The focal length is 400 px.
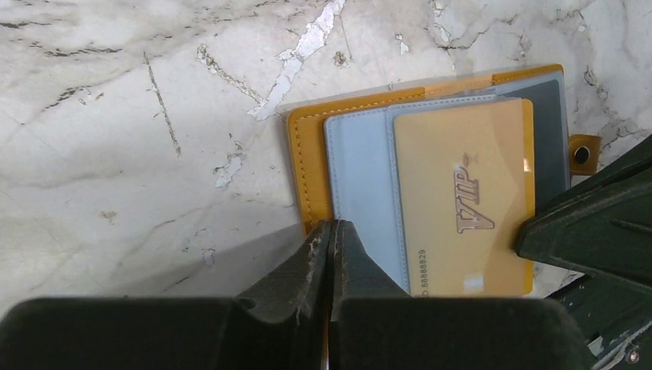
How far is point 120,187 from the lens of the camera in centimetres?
12.4

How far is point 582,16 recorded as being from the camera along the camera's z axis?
210mm

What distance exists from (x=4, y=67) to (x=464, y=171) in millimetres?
148

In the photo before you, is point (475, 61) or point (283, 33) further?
point (475, 61)

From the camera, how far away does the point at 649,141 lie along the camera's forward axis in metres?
0.150

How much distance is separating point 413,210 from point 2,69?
0.133 metres

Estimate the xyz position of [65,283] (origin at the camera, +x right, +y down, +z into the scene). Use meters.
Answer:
(-0.076, 0.029, 0.121)

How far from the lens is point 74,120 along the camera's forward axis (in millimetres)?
117

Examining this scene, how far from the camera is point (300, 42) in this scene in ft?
0.466

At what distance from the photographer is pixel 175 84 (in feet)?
0.415

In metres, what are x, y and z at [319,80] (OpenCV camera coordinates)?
(-0.002, -0.039, 0.147)

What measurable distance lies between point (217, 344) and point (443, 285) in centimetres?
14.6

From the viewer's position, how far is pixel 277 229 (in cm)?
14.8

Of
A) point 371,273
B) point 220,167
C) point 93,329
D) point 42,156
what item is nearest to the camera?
point 93,329

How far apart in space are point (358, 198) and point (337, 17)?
0.223 ft

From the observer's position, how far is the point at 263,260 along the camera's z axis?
14.7 cm

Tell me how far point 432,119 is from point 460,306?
12.4 centimetres

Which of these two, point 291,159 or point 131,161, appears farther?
point 291,159

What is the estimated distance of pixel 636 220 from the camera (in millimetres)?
139

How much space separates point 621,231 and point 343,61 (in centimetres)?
12.4

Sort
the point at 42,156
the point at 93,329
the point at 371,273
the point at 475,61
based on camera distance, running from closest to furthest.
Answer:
the point at 93,329, the point at 371,273, the point at 42,156, the point at 475,61

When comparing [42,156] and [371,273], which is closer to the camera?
[371,273]

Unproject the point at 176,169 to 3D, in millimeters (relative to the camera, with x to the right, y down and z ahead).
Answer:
(-47, -5, 130)
